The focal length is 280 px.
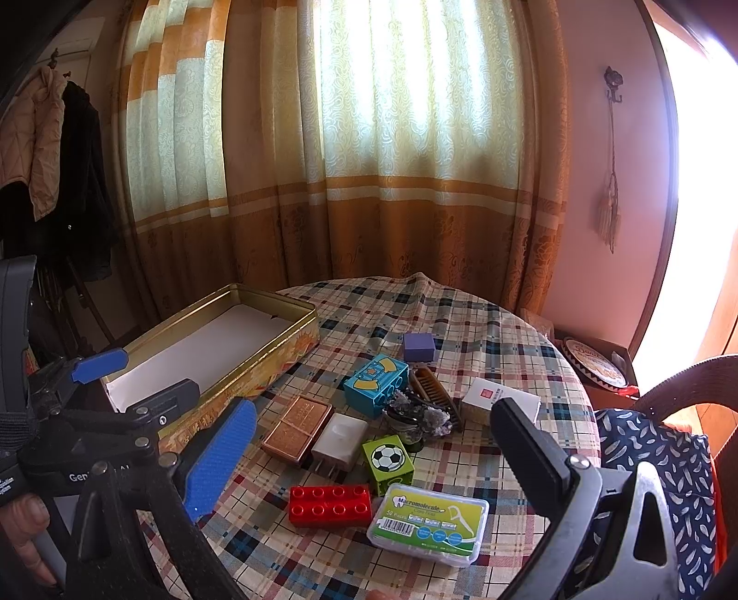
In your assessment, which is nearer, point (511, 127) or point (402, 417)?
point (402, 417)

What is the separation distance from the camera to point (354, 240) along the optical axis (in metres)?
0.787

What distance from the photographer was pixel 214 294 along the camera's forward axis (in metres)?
0.417

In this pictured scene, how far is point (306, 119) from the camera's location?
625 mm

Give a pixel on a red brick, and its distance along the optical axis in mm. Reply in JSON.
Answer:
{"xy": [330, 506], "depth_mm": 176}

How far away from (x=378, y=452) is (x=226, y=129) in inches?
34.60

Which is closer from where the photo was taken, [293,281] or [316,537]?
[316,537]

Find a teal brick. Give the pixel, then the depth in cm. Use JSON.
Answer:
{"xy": [376, 381], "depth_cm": 28.1}

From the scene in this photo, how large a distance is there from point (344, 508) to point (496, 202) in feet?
2.293

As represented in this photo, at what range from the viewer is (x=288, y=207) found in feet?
2.598

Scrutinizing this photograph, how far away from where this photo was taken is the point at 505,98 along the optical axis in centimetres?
45.9

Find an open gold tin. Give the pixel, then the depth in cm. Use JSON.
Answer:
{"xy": [258, 369], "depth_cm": 29.0}

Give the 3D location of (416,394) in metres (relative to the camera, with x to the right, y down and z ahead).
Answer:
(0.042, 0.073, 0.261)

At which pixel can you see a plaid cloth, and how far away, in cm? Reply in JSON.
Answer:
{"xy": [461, 314], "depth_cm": 43.2}

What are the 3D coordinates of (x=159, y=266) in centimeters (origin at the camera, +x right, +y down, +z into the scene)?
(-107.4, -26.3, 112.0)

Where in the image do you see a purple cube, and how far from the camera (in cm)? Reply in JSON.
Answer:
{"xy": [419, 347], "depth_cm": 34.6}

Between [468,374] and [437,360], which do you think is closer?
[468,374]

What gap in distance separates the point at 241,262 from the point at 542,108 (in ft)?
3.065

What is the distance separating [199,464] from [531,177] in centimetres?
71.2

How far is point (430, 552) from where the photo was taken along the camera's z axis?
134mm

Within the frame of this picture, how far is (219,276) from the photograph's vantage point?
100.6cm

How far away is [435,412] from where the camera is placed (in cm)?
22.7

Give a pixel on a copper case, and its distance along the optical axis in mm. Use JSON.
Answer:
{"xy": [298, 427], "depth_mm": 246}
